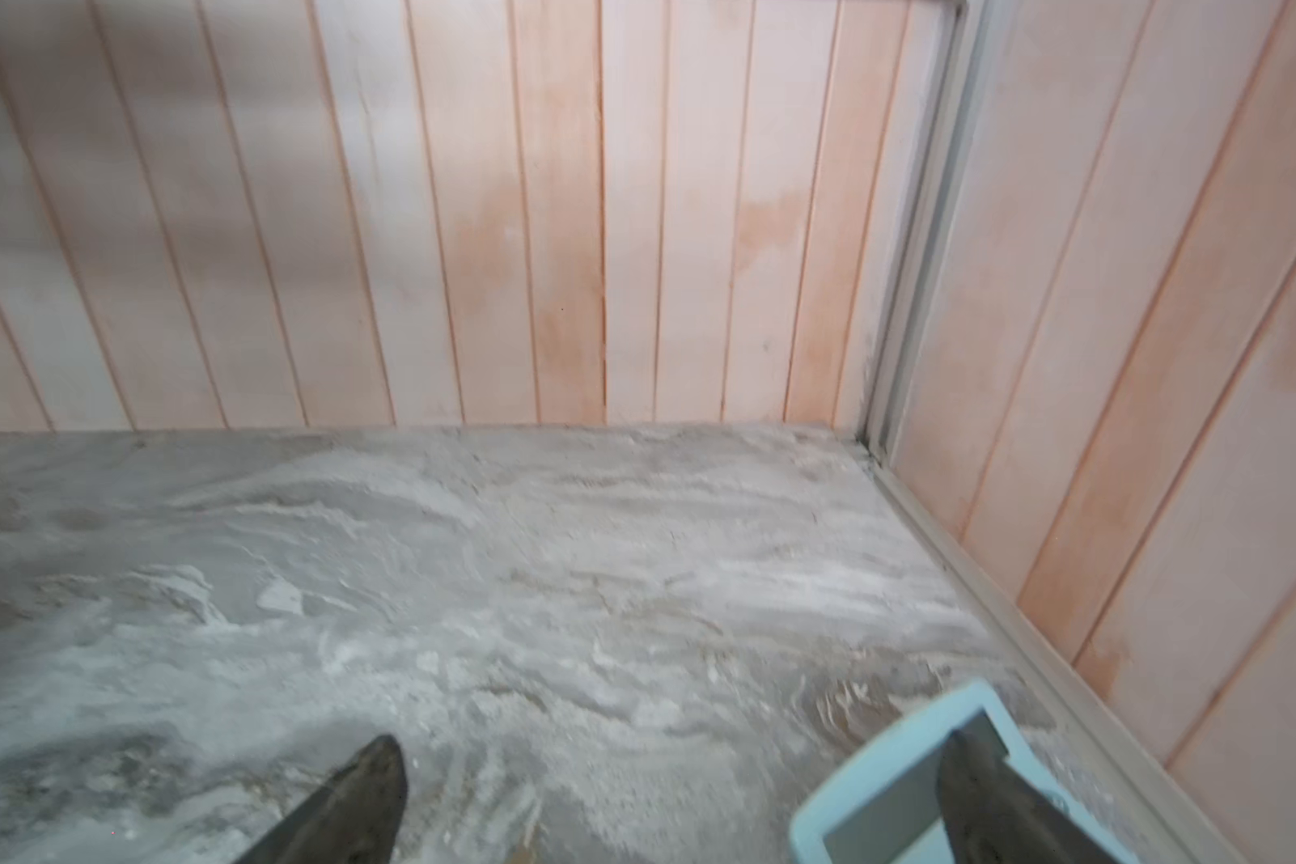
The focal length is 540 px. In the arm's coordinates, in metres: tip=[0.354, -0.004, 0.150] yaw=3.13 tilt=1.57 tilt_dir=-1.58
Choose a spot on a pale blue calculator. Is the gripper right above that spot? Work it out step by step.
Pale blue calculator: at (879, 828)
Where the gripper would land: below the image
Error right in the image ≈ 0.075 m
Error up in the image ≈ 0.058 m
Image right, in the arm's axes = (cos(yaw), sin(yaw)) = (cos(3.13), sin(3.13)) = (-1.000, 0.012)
Image up, in the arm's axes = (-sin(yaw), cos(yaw)) = (-0.012, -1.000)
Move = error right * image right + error up * image up = 0.075 * (-1.000, 0.012) + 0.058 * (-0.012, -1.000) = (-0.076, -0.057) m
Goal = tip + move = (0.354, -0.004) + (-0.076, -0.057) = (0.278, -0.061) m
Length of the move = sqrt((-0.076)^2 + (-0.057)^2) = 0.095 m
Lined up (within 0.02 m)? 0.095 >= 0.02, so no
